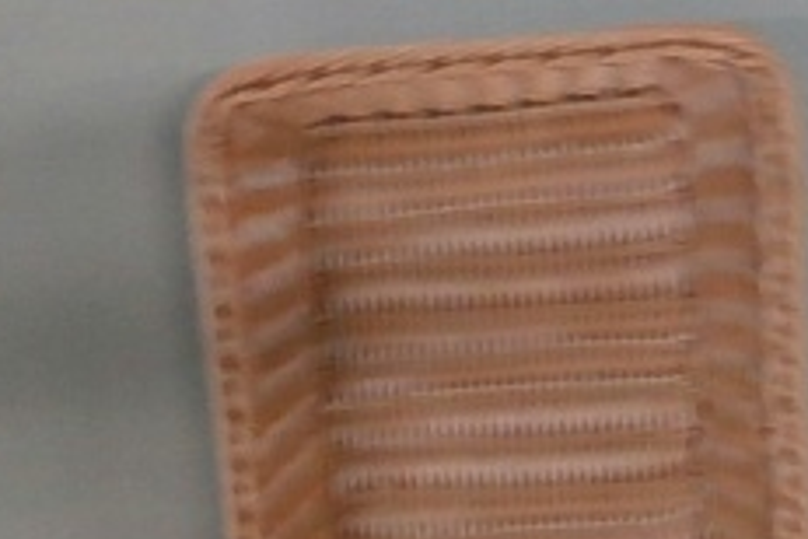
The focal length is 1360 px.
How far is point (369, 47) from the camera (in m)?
0.564
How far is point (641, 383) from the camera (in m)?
0.607
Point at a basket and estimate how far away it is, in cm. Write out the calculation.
Location: (505, 267)
Opposite edges: (220, 453), (806, 411)
Apparent size = sqrt((806 - 220)**2 + (453 - 411)**2) = 588 px
True size ~ 24.4 cm
Depth = focal length * true size / apparent size = 1360 * 24.4 / 588 = 56.4 cm
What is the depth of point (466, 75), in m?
0.563
